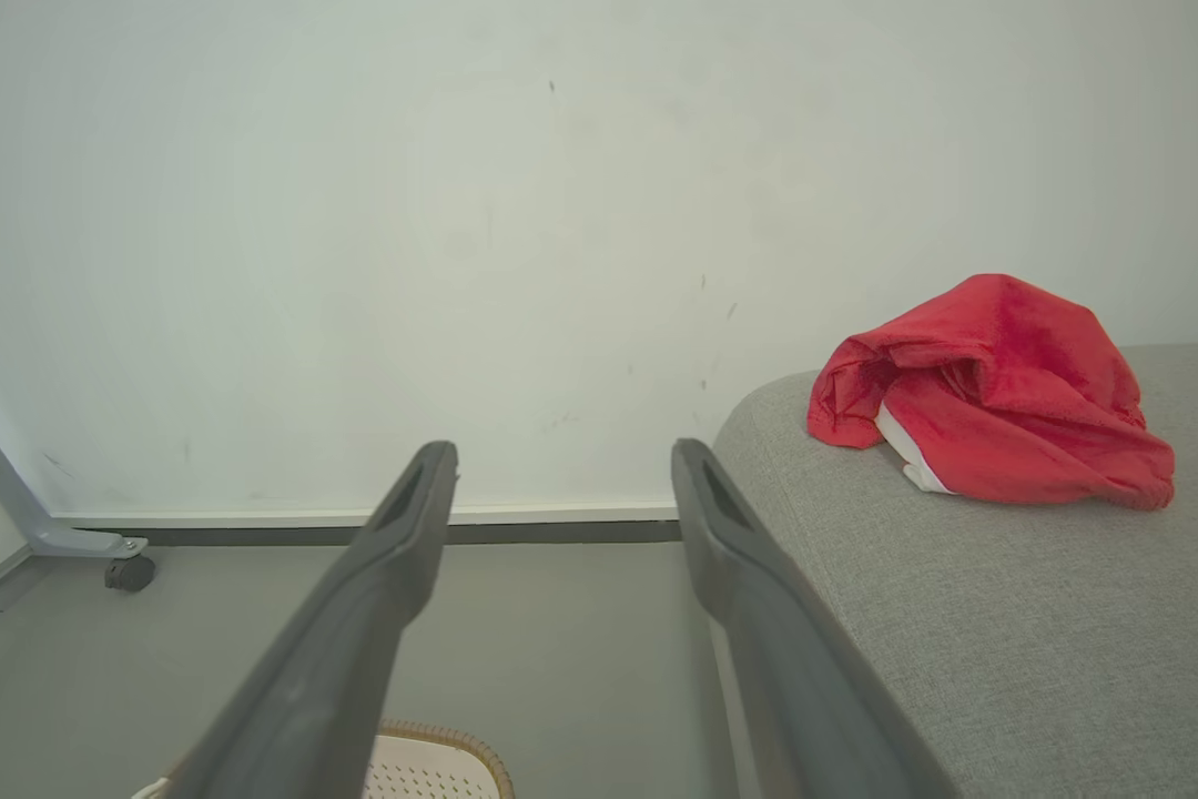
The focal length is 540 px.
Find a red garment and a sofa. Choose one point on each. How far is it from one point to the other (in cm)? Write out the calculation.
Red garment: at (987, 395), depth ≈ 30.9 cm
Sofa: at (1036, 621), depth ≈ 24.3 cm
Difference in the image plane ≈ 11.4 cm
Depth difference = 30.9 - 24.3 = 6.6 cm
Distance = √(difference in the image plane² + depth difference²) = √(11.4² + 6.6²) = 13.2 cm
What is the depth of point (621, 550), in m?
0.81
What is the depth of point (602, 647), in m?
0.67
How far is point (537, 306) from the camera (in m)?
0.65
